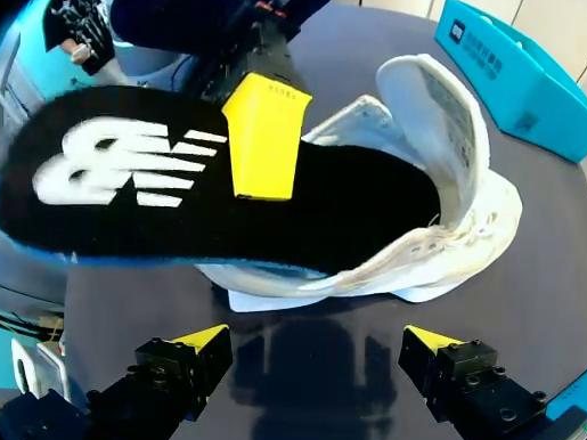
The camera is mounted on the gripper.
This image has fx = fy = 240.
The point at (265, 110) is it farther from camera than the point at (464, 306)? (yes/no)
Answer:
No
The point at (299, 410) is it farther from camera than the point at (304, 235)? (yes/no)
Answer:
Yes
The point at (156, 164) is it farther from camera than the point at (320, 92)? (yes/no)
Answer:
No
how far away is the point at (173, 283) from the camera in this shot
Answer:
8.1in
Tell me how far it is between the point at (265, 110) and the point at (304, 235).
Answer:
1.7in
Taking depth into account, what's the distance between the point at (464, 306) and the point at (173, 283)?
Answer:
10.9in
